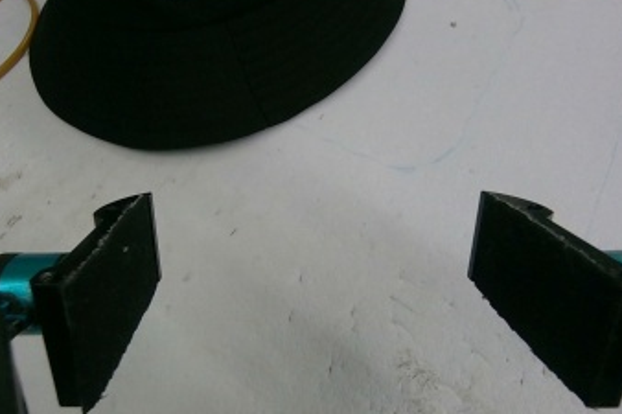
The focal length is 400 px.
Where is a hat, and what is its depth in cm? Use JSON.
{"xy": [181, 57], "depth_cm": 22.8}
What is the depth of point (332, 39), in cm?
24.0
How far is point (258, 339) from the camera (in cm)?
17.7
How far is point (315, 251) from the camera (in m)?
0.19
